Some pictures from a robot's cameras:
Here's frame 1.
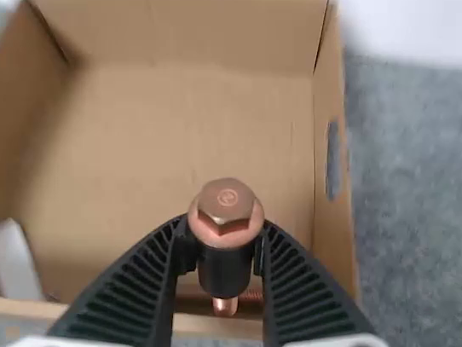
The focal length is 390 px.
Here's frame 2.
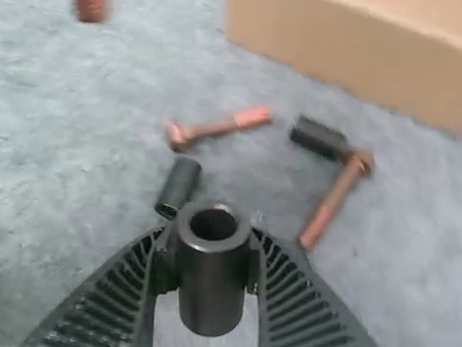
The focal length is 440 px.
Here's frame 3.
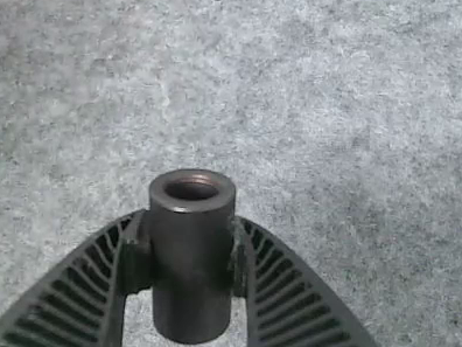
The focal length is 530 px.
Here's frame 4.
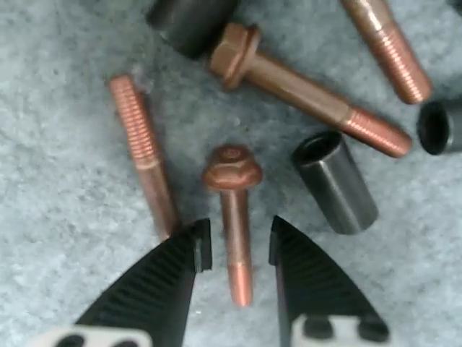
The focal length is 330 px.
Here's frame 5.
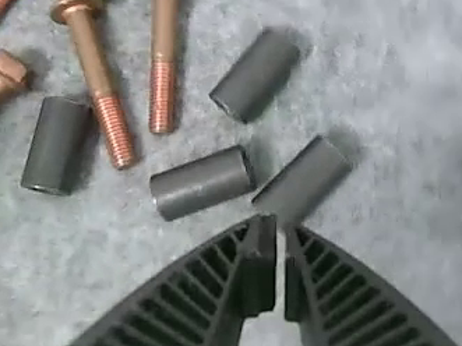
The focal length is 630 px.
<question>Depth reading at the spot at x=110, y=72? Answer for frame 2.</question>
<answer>12.3 in.</answer>
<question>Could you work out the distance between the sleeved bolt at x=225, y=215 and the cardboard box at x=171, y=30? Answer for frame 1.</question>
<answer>7.1 in.</answer>
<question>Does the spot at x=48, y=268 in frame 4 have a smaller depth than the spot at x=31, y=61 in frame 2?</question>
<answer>Yes.</answer>
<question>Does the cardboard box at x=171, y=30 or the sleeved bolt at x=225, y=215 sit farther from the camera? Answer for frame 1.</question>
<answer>The cardboard box.</answer>
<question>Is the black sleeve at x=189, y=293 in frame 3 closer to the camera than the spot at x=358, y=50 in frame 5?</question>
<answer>Yes.</answer>
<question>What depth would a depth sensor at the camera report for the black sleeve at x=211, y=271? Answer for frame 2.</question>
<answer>4.5 in.</answer>
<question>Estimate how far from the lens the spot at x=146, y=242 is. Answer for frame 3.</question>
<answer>4.8 in.</answer>
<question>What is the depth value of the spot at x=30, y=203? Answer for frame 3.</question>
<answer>9.2 in.</answer>
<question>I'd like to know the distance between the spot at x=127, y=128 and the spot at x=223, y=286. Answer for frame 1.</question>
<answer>6.5 in.</answer>
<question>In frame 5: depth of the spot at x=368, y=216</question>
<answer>8.7 in.</answer>
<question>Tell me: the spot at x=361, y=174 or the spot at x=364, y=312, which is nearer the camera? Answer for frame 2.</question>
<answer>The spot at x=364, y=312.</answer>
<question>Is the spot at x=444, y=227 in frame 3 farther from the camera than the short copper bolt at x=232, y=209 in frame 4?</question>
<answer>Yes.</answer>
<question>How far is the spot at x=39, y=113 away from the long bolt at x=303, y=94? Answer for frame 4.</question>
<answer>3.1 in.</answer>
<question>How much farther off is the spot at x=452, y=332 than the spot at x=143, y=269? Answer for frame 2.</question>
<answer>5.0 in.</answer>
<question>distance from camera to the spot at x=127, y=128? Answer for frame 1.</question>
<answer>10.3 in.</answer>
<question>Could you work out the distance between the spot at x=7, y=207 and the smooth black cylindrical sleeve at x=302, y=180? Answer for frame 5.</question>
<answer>4.4 in.</answer>
